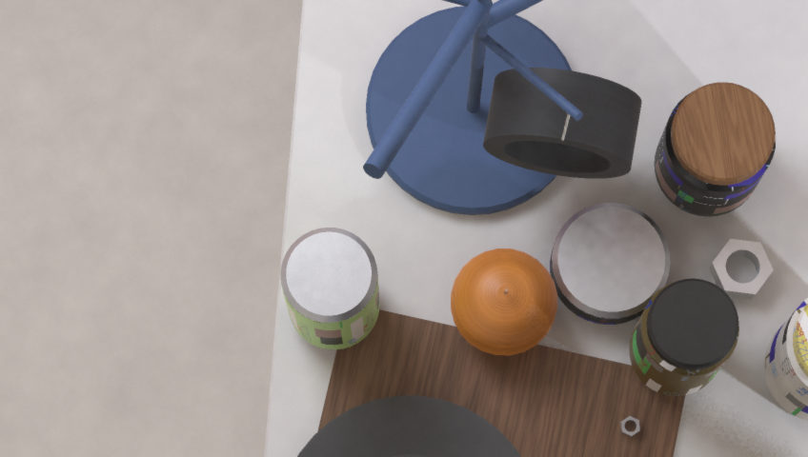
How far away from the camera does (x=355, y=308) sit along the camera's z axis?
165.2 centimetres

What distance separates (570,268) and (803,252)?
6.99 inches

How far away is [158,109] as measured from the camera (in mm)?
2480

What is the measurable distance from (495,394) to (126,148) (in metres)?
0.82

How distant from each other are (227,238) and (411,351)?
0.71 m

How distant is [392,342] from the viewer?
1.77m

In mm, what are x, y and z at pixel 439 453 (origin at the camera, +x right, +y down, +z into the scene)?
(26, 161, 1746)

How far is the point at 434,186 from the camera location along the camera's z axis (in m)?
1.78

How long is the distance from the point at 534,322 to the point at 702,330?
0.13 meters

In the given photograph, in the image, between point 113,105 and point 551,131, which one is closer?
point 551,131

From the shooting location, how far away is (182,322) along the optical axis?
2434 mm

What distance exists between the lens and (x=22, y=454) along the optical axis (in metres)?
2.41

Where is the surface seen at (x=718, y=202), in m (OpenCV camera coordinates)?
(0.224, -0.019, 1.740)

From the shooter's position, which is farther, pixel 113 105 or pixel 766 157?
pixel 113 105

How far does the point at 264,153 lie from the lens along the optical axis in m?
2.47

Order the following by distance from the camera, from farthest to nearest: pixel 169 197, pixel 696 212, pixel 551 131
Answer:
1. pixel 169 197
2. pixel 696 212
3. pixel 551 131

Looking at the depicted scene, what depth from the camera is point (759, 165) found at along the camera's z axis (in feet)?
5.55
